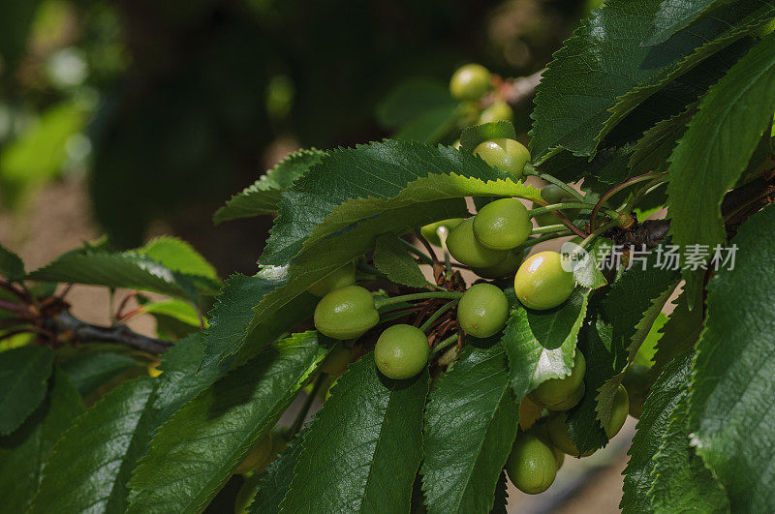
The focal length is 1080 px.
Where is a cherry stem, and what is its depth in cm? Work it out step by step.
Location: (417, 297)
Opposite edges: (374, 302), (462, 293)
Span in pixels = sqrt((462 - 374)**2 + (302 - 293)**2) = 88 px
Real span ~ 2.3 cm
Distance from the camera = focal length * real span / span in pixels = 1080 * 2.3 / 88 = 28.2 cm
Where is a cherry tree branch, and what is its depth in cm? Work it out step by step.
Location: (103, 334)
Opposite edges: (44, 321), (170, 346)
Span in pixels = sqrt((170 - 44)**2 + (346 - 321)**2) = 128 px
Real span ~ 4.6 cm
Distance from the camera = focal length * real span / span in pixels = 1080 * 4.6 / 128 = 38.8 cm
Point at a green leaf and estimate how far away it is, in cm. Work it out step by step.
Location: (377, 190)
Opposite edges: (276, 219), (534, 188)
Span in pixels = sqrt((534 - 276)**2 + (219 - 188)**2) = 260 px
Real span ~ 6.3 cm
Distance from the camera = focal length * real span / span in pixels = 1080 * 6.3 / 260 = 26.2 cm
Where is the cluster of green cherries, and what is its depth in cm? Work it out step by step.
Location: (552, 428)
Opposite edges: (511, 482), (585, 362)
Span in pixels = sqrt((585 - 511)**2 + (482 - 362)**2) = 141 px
Real span ~ 3.6 cm
Distance from the camera = focal length * real span / span in pixels = 1080 * 3.6 / 141 = 27.6 cm
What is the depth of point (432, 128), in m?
0.46
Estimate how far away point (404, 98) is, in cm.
52.5
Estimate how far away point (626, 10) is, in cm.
27.0
